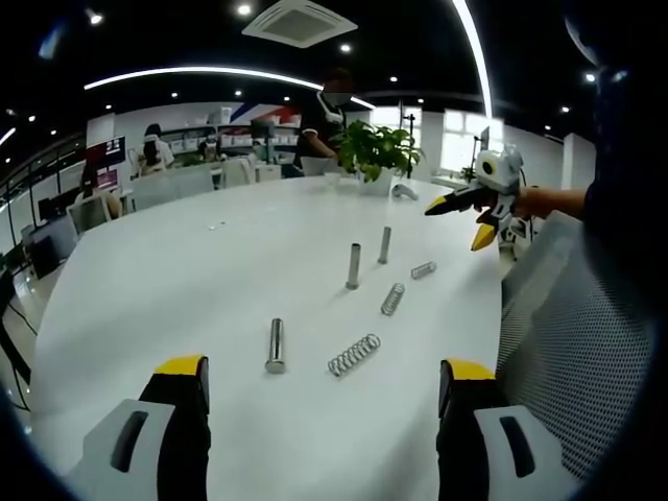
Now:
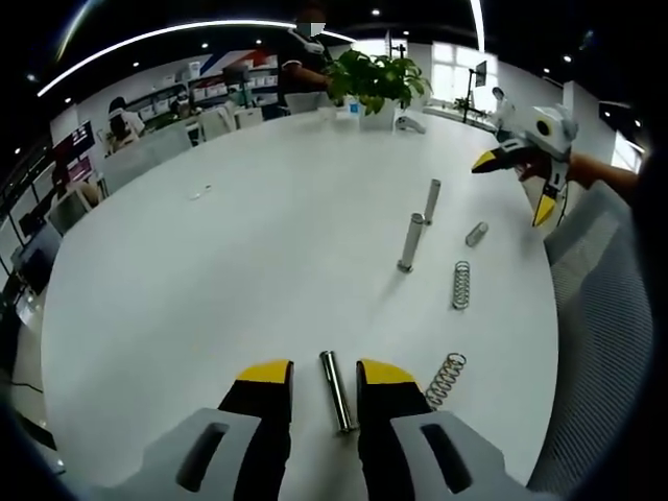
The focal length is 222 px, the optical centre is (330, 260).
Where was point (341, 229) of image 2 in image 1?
[313, 260]
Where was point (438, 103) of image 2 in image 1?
[447, 173]
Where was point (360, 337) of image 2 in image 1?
[304, 319]
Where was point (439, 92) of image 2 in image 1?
[448, 161]
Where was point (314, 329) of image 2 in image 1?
[275, 310]
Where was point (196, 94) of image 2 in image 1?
[224, 140]
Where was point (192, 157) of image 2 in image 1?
[211, 198]
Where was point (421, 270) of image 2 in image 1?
[364, 289]
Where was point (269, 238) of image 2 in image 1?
[261, 260]
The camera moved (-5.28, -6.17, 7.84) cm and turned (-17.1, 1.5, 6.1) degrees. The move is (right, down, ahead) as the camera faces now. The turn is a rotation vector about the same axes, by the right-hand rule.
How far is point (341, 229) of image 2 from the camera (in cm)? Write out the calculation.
Match in image 1: (313, 260)
Lens distortion: small
With the camera's turn undone = (313, 260) rotated by (17.1, -1.5, -6.1) degrees = (303, 194)
Parallax in x = 303 - 341 = -38 px
Pixels from centre = 303 - 330 = -27 px
Depth = (focal length × move right - pixels from centre × move ahead) / parallax = (222 × (-5.28) - (-27) × 7.84) / (-38) = (-1172.16 - (-211.68)) / (-38) = -960.48 / (-38) = 25.3 cm
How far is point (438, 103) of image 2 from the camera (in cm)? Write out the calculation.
Match in image 1: (447, 173)
Lens distortion: too large to triangulate
Depth ≈ 313.6 cm
